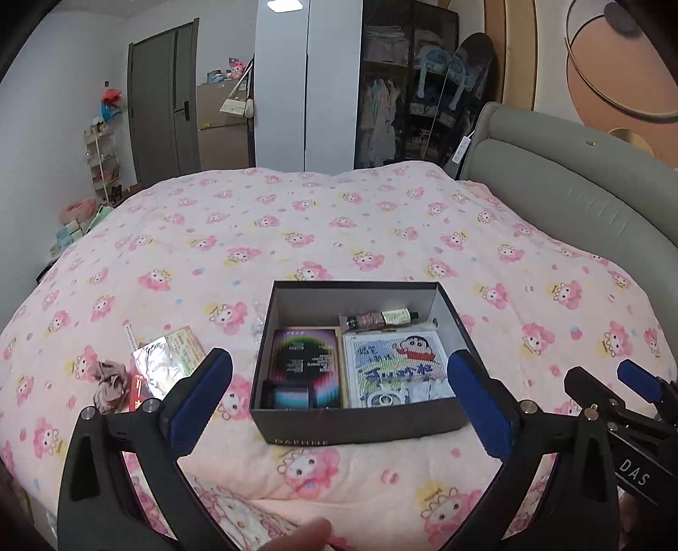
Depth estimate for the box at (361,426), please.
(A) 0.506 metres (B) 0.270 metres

(B) 0.270 metres

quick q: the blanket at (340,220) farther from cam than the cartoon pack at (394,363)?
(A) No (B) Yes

(B) Yes

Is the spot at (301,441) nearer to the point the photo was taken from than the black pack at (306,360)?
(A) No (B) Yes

(B) Yes

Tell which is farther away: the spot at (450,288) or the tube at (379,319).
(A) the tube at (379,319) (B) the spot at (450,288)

(B) the spot at (450,288)

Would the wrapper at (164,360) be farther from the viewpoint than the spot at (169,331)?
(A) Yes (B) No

(B) No

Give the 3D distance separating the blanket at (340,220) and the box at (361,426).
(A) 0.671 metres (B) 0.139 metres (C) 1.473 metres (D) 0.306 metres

(A) 0.671 metres

